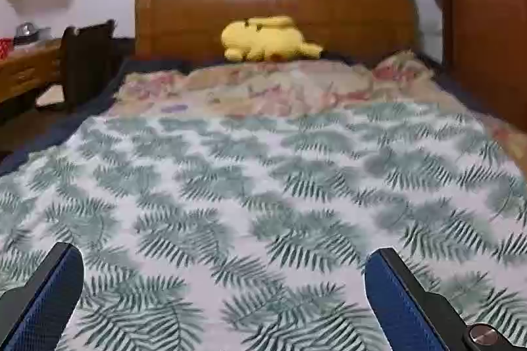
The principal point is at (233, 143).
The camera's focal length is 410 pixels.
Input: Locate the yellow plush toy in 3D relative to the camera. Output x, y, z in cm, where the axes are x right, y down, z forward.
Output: (14.4, -45.3, 178.6)
